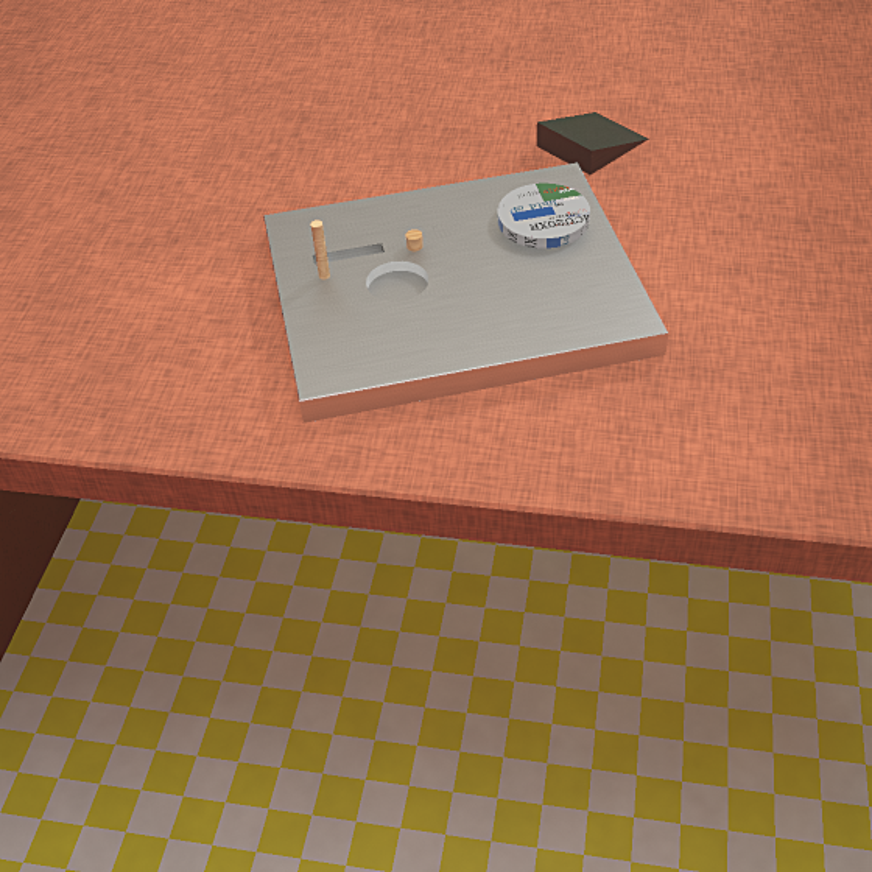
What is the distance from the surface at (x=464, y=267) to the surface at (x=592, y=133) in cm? 15.9 cm
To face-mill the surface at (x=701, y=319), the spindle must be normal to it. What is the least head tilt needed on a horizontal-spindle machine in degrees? 90°
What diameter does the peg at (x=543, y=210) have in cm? 5.3 cm
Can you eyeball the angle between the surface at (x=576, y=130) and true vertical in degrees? 72°
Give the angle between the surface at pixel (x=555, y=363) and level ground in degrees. 90°
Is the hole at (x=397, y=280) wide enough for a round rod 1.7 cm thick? Yes
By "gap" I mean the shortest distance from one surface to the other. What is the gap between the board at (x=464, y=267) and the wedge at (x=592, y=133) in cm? 1.3 cm
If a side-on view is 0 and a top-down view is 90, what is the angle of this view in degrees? 47°
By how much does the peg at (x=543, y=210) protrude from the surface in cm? 0.7 cm
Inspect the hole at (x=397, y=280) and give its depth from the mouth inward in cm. 0.7 cm
